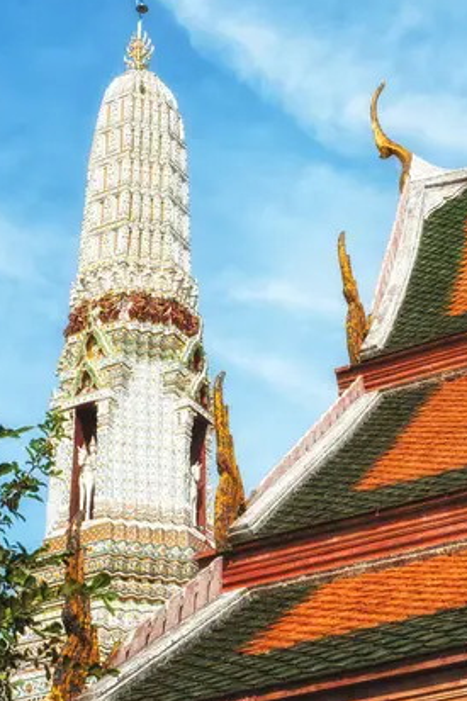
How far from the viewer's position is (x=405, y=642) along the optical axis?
5.98m

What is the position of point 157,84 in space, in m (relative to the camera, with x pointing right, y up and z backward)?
(-1.93, 6.72, -37.06)

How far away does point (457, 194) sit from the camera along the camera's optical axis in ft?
40.7

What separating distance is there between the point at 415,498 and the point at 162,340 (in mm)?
25018

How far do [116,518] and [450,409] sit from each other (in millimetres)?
20686

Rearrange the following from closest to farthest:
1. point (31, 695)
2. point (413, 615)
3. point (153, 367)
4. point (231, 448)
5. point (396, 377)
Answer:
1. point (413, 615)
2. point (231, 448)
3. point (396, 377)
4. point (31, 695)
5. point (153, 367)

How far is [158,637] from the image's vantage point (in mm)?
7423

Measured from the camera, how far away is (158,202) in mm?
34843

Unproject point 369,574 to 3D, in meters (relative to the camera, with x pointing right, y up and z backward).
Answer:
(0.69, -1.14, -7.40)

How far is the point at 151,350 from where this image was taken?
3225 centimetres

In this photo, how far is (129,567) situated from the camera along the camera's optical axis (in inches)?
1126

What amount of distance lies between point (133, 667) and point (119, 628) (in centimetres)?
2061

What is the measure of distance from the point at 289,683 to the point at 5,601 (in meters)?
1.19

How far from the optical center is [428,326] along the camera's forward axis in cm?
1019

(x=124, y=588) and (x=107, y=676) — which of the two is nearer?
(x=107, y=676)

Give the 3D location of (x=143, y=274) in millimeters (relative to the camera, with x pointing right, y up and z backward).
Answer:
(-2044, 1736, -33366)

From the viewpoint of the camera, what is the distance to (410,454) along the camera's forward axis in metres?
8.45

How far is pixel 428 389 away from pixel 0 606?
4.54 meters

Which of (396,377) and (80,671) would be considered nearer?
(80,671)

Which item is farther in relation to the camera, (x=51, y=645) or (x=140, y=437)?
(x=140, y=437)

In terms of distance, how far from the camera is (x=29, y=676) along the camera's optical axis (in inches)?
1096

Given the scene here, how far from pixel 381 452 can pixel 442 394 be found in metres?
0.89

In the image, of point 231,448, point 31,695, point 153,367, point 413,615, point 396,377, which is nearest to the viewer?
point 413,615
